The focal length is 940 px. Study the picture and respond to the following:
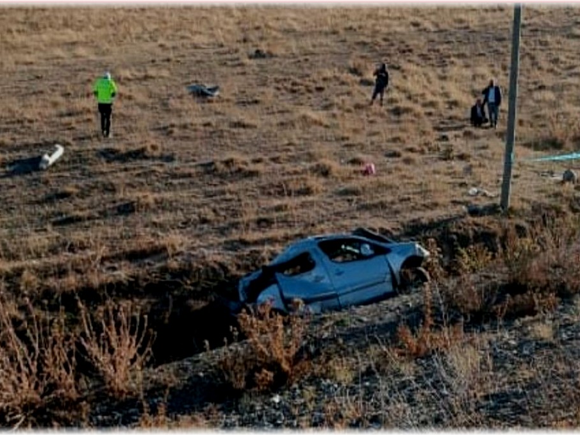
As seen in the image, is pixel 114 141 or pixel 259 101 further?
pixel 259 101

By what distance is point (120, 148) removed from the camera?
20.1m

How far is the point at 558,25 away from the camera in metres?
40.1

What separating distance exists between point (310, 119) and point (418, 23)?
18.2 metres

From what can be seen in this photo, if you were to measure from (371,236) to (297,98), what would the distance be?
1411 cm

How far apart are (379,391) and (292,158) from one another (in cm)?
1297

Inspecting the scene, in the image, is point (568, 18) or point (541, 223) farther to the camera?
point (568, 18)

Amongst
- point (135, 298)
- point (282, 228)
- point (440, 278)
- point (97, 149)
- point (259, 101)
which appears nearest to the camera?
point (440, 278)

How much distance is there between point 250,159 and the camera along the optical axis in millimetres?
19612

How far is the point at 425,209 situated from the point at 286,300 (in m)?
5.84

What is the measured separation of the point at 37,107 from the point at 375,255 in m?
15.2

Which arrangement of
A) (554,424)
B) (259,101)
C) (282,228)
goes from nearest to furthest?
1. (554,424)
2. (282,228)
3. (259,101)

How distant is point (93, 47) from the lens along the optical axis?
113 ft

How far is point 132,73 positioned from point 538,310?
2249cm

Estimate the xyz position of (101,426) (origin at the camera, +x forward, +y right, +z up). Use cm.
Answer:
(722, -145, -162)

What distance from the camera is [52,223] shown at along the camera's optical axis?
15717 millimetres

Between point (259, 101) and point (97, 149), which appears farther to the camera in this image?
point (259, 101)

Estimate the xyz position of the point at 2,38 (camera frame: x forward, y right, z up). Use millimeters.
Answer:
(35375, -10874, 6773)

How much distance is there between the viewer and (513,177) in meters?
18.6

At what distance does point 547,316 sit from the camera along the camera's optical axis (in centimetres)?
876

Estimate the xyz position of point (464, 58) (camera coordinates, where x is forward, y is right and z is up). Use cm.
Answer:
(3364, 621, 567)

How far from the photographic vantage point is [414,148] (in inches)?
822

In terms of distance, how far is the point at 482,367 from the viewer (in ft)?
24.4
